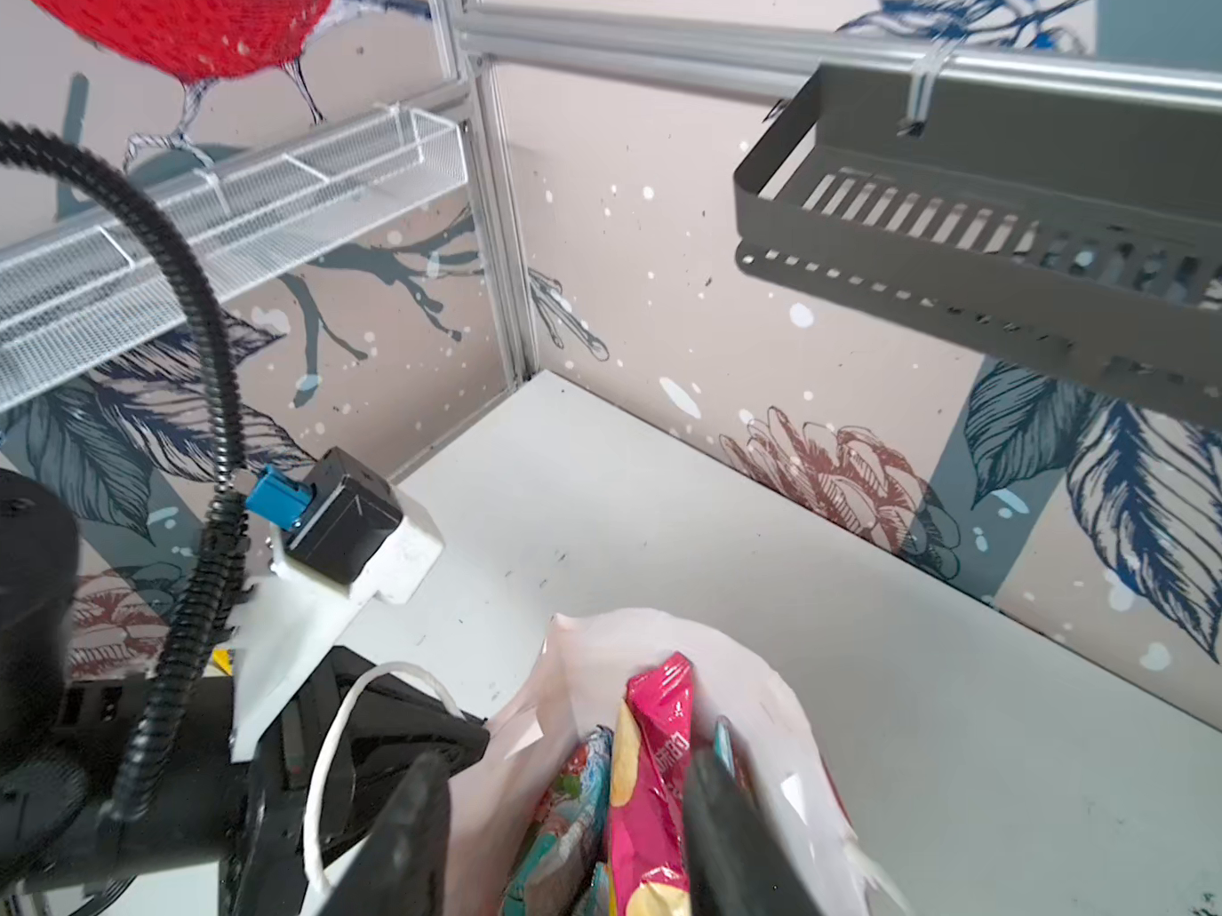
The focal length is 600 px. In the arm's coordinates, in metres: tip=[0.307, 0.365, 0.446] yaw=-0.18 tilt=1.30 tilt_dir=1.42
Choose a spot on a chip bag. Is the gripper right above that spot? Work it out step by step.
Chip bag: pixel (655, 745)
Spot straight below the gripper: below the picture
Offset right in the picture: about 0.025 m
Offset up in the picture: about 0.096 m
Picture right, in the arm's axes = (cos(yaw), sin(yaw)) = (cos(-0.18), sin(-0.18)) = (0.984, -0.179)
Picture up, in the arm's axes = (-sin(yaw), cos(yaw)) = (0.179, 0.984)
Move = offset right * picture right + offset up * picture up = 0.025 * (0.984, -0.179) + 0.096 * (0.179, 0.984) = (0.042, 0.090) m
New position = tip + move = (0.307, 0.365) + (0.042, 0.090) = (0.349, 0.455) m
Distance to move = sqrt(0.042^2 + 0.090^2) = 0.099 m
Lined up (within 0.02 m)? 0.099 >= 0.02, so no
